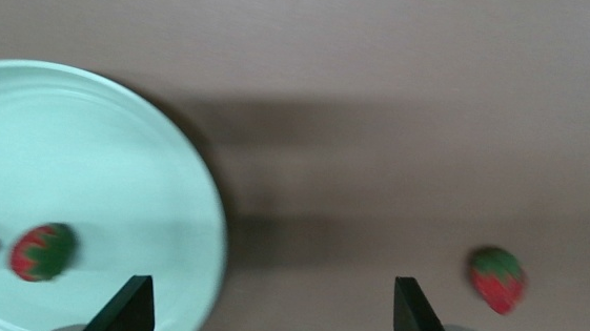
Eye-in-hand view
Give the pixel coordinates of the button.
Not in view.

Does this frame include the plate?
Yep.

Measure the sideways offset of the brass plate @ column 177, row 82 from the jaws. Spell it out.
No brass plate in view.

